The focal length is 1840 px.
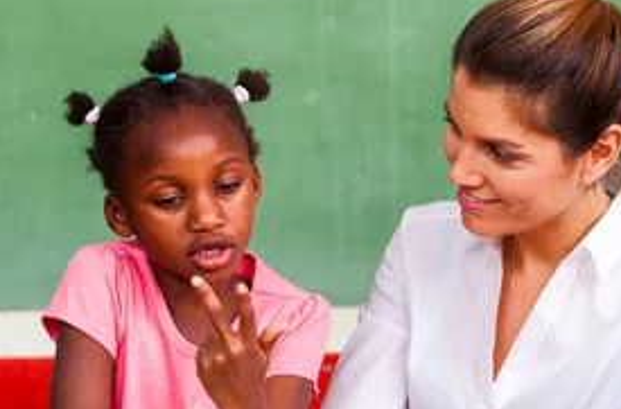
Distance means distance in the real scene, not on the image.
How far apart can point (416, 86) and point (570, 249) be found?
873 mm

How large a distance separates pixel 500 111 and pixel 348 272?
1008 millimetres

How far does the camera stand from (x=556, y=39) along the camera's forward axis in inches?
90.0

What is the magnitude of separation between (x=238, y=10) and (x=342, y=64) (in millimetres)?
205

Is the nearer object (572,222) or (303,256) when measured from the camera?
(572,222)

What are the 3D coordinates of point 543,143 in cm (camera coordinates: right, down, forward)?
(29, -8, 229)

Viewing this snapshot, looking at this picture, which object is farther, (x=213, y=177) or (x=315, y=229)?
(x=315, y=229)

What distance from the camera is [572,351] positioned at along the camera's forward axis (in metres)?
2.34

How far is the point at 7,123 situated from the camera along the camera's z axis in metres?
3.23

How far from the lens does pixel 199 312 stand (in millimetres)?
2435

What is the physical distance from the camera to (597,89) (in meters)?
2.31

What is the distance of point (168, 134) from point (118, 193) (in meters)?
0.12

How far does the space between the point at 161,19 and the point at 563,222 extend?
107cm

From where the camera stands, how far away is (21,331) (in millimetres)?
3221

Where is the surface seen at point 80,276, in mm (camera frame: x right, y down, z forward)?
(-297, 93, 2387)

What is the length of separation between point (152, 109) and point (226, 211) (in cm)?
18

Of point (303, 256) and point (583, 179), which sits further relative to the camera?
point (303, 256)

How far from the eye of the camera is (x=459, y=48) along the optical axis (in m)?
2.35

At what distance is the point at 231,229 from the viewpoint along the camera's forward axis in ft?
7.73

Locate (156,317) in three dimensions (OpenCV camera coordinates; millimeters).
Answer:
(-200, 147, 2404)

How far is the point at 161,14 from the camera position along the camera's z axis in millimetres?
3230
